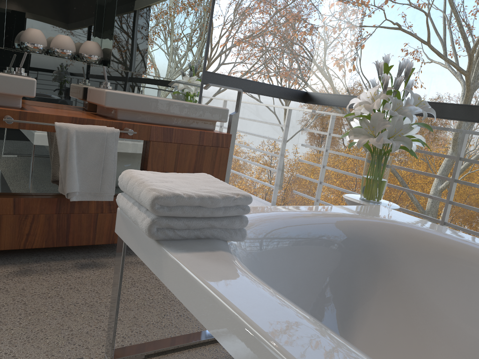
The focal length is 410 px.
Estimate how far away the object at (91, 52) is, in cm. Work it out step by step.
Edge pixels: (78, 53), (103, 53)
Actual size ≈ 14.4 cm
Size in pixels = 103 − 78 = 25 px
Depth = focal length × actual size / size in pixels = 410 × 14.4 / 25 = 236.2 cm
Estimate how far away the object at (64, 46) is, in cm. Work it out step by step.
Edge pixels: (50, 46), (75, 46)
Actual size ≈ 14.6 cm
Size in pixels = 75 − 50 = 25 px
Depth = focal length × actual size / size in pixels = 410 × 14.6 / 25 = 239.4 cm
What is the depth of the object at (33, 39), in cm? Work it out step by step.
Edge pixels: (19, 40), (46, 40)
Actual size ≈ 14.9 cm
Size in pixels = 46 − 19 = 27 px
Depth = focal length × actual size / size in pixels = 410 × 14.9 / 27 = 226.3 cm
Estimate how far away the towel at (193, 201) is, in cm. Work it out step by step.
Edge pixels: (116, 202), (249, 208)
Actual size ≈ 39.6 cm
Size in pixels = √((249 − 116)² + (208 − 202)²) = 133 px
Depth = focal length × actual size / size in pixels = 410 × 39.6 / 133 = 122.1 cm
